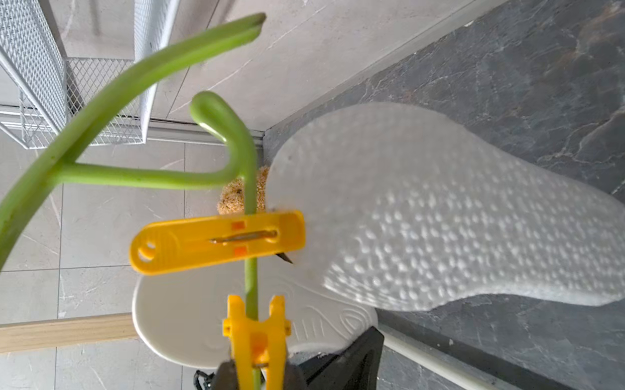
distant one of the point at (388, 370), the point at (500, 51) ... the point at (388, 370)
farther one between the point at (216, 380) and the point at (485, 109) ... the point at (485, 109)
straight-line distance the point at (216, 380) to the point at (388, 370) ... 40 cm
